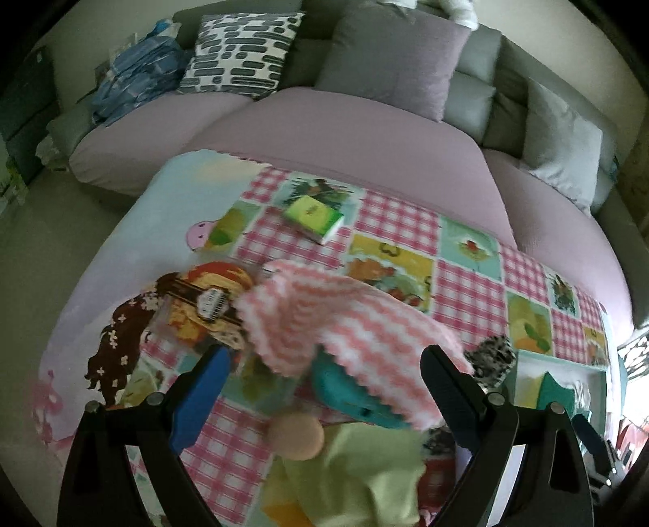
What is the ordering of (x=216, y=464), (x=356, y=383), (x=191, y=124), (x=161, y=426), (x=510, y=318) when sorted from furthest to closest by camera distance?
(x=191, y=124) → (x=510, y=318) → (x=216, y=464) → (x=356, y=383) → (x=161, y=426)

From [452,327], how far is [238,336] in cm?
23.6

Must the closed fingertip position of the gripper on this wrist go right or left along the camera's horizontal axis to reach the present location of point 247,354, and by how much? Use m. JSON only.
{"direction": "left", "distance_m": 0.059}

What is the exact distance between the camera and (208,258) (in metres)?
0.28

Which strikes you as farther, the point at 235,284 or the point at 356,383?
the point at 235,284

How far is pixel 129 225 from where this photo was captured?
298 mm

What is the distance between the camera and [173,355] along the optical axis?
22.2 centimetres

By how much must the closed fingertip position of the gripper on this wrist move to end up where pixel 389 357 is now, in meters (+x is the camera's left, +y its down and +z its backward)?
(-0.042, 0.015, -0.018)

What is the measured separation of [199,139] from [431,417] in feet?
2.12

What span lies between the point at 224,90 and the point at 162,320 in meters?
0.85

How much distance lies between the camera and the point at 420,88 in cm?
53.3

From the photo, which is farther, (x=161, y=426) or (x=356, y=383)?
(x=356, y=383)

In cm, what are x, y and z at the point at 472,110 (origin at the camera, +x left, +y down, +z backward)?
(-52.8, -59.8, -61.3)

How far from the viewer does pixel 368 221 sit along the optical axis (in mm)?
337

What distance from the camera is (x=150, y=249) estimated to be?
279mm

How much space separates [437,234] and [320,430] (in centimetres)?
30.3

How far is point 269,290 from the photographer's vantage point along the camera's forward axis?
0.19 meters

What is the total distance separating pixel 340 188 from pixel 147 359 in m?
0.35

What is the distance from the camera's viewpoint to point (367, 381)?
14.1 cm

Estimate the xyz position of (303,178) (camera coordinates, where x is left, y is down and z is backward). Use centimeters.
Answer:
(3.2, -16.0, -37.5)

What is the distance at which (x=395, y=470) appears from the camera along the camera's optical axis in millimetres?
166

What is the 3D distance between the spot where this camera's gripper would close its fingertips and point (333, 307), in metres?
0.05

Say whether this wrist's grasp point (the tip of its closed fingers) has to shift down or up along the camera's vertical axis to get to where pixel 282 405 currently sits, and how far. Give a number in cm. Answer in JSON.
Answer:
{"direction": "down", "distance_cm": 8.5}

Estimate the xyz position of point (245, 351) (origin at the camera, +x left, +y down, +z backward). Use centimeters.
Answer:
(6.0, 5.6, -18.1)

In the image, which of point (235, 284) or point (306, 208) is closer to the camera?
point (235, 284)

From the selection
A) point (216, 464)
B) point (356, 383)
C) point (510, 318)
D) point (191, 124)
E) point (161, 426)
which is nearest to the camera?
point (161, 426)

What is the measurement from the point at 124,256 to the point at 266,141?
1.152 ft
